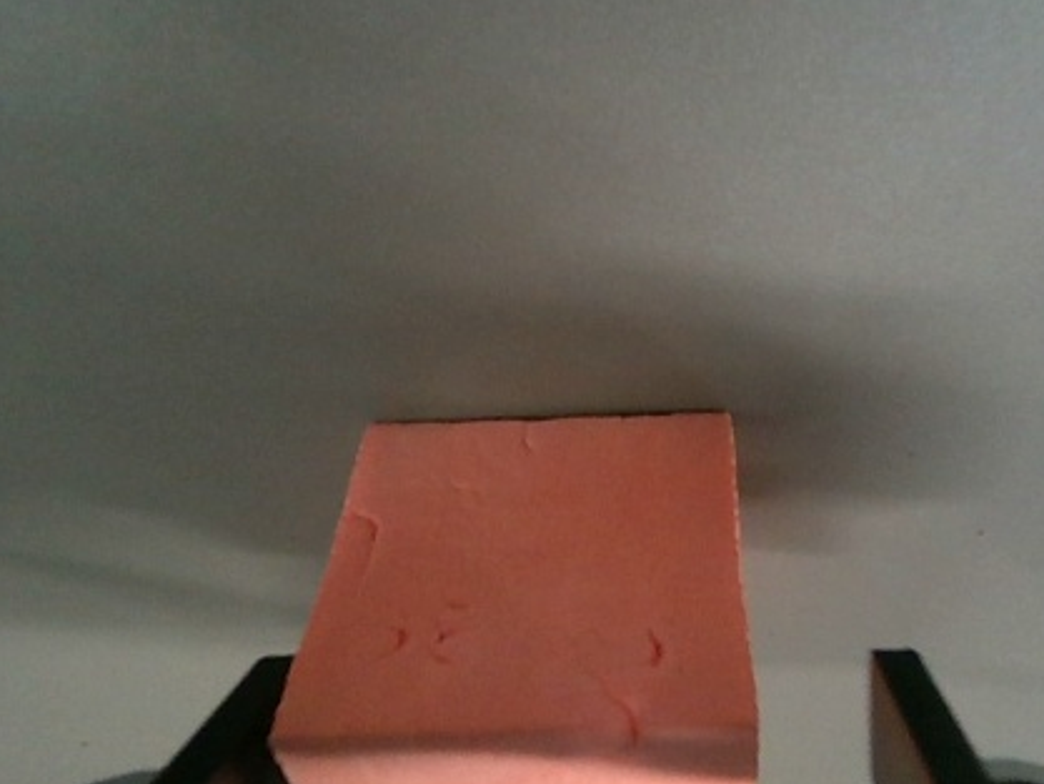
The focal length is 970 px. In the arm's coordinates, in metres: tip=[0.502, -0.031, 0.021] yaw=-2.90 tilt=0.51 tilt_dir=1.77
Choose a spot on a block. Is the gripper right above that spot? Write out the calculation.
Block: at (532, 619)
Where the gripper would land: (593, 672)
Gap right in the picture ≈ -0.006 m
Gap up in the picture ≈ 0.035 m
Picture right, in the arm's axes = (cos(yaw), sin(yaw)) = (cos(-2.90), sin(-2.90)) = (-0.971, -0.239)
Picture up, in the arm's axes = (-sin(yaw), cos(yaw)) = (0.239, -0.971)
Move = gap right × picture right + gap up × picture up = -0.006 × (-0.971, -0.239) + 0.035 × (0.239, -0.971) = (0.014, -0.033) m
Goal = tip + move = (0.502, -0.031) + (0.014, -0.033) = (0.516, -0.064) m
Distance to move = √(0.014² + (-0.033)²) = 0.036 m
Lined up (within 0.02 m)? 0.036 ≥ 0.02, so no
